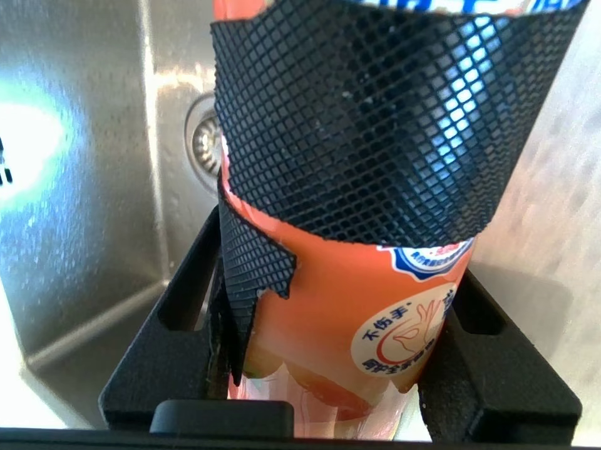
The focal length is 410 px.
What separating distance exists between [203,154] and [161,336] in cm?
39.7

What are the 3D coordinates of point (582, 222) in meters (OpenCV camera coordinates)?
(0.074, -0.001, 0.109)

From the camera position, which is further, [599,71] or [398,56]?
[599,71]

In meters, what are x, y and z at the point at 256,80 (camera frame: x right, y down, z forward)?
(-0.007, -0.022, 0.062)

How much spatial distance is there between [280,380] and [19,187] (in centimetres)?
40.4

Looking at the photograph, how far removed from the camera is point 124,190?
1.581 feet

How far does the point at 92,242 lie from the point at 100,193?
0.199 ft

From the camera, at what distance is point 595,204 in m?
0.106

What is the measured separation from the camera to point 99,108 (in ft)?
1.386

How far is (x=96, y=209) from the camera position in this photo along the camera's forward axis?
1.506 ft

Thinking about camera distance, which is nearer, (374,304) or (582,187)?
(374,304)

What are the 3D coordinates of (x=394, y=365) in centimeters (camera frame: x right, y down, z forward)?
(1.9, 2.9, 8.5)

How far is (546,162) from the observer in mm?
109

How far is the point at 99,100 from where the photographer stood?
418 millimetres

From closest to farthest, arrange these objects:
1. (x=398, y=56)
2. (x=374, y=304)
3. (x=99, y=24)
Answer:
(x=398, y=56) < (x=374, y=304) < (x=99, y=24)

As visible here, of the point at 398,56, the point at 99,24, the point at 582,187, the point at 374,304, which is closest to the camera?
the point at 398,56

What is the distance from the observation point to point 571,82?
10.0cm

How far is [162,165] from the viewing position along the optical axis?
50.0cm

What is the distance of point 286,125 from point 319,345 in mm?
44

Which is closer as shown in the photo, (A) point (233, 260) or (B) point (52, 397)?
(A) point (233, 260)

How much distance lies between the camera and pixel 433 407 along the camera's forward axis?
9.4 centimetres

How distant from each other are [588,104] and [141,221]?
0.501 meters
